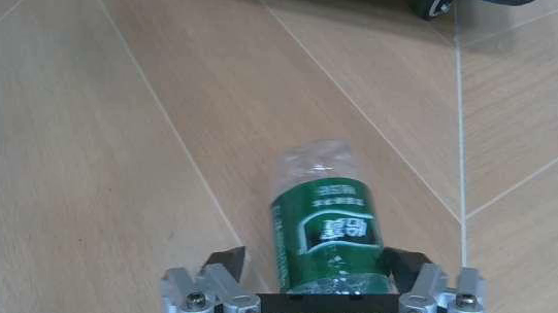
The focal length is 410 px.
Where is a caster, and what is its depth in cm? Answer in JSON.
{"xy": [430, 4], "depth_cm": 39.7}
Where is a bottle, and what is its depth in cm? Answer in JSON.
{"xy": [327, 240], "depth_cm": 18.7}
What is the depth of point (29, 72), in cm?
31.5
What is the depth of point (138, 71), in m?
0.329
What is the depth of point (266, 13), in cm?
39.1
